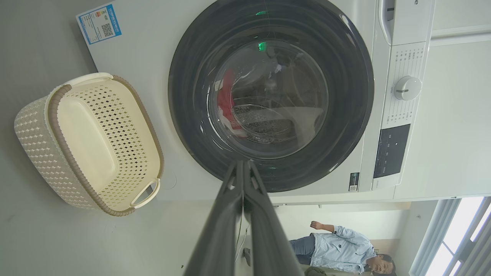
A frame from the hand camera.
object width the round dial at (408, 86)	5 centimetres
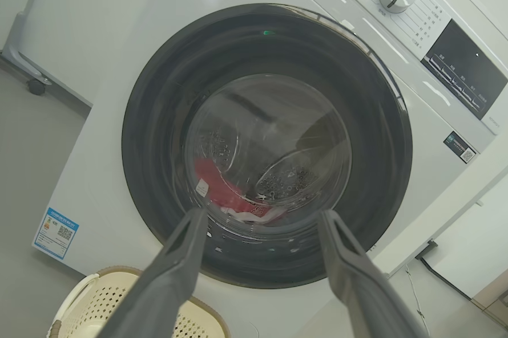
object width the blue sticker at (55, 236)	6 centimetres
